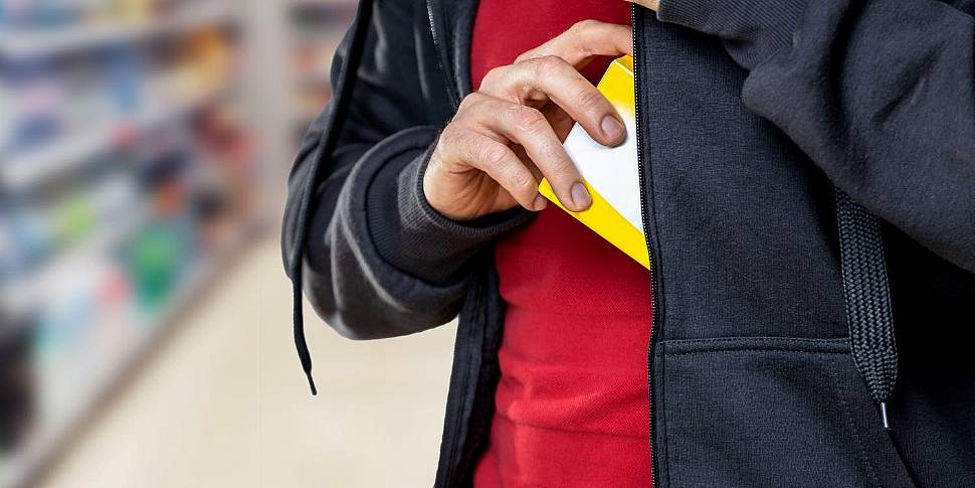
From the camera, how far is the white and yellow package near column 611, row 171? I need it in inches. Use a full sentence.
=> The range from the camera to the white and yellow package near column 611, row 171 is 33.0 inches.
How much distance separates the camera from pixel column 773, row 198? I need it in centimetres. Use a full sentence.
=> Along the camera's viewing axis, pixel column 773, row 198 is 78.7 centimetres out.
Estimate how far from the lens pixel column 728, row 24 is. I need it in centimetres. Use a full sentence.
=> Pixel column 728, row 24 sits 76.0 centimetres from the camera.
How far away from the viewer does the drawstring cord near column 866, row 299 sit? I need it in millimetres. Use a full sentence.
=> From the viewpoint of this photo, the drawstring cord near column 866, row 299 is 776 millimetres away.
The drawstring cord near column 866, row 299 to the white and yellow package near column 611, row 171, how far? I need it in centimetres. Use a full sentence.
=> The estimated distance from the white and yellow package near column 611, row 171 to the drawstring cord near column 866, row 299 is 16.4 centimetres.
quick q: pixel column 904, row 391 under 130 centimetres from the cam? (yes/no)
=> Yes
